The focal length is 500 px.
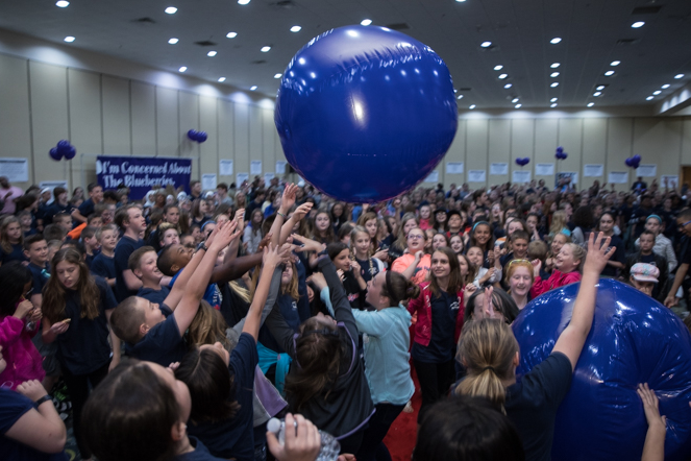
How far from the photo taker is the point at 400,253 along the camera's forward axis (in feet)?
19.1

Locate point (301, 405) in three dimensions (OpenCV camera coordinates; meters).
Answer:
(-0.19, 0.78, 2.22)

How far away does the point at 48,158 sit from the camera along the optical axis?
12287mm

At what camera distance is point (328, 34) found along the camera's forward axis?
243 cm

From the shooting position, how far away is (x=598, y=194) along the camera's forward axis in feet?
54.5

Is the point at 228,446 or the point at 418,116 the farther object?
the point at 418,116

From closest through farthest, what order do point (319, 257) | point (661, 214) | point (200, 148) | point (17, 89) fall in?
point (319, 257) → point (661, 214) → point (17, 89) → point (200, 148)

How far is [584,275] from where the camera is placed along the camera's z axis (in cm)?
188

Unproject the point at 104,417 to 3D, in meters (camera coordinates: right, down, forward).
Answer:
(-0.55, 0.43, 1.15)

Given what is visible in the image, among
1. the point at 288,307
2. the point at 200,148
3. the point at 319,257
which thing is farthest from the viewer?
the point at 200,148

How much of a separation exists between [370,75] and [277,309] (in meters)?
1.45

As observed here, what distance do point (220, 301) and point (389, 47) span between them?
7.70 feet

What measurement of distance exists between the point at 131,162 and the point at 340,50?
12674 mm

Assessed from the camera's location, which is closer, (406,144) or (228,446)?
(228,446)

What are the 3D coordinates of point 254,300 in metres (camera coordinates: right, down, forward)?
(-0.38, 0.30, 2.11)

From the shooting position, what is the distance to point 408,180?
2447 millimetres

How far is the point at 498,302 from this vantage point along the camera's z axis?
2.93 metres

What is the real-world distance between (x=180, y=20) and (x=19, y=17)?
3122 millimetres

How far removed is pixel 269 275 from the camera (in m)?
2.17

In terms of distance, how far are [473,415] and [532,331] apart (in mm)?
852

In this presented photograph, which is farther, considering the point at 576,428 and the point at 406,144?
the point at 406,144

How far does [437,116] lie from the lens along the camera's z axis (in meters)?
2.29

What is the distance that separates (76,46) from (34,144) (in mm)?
2664
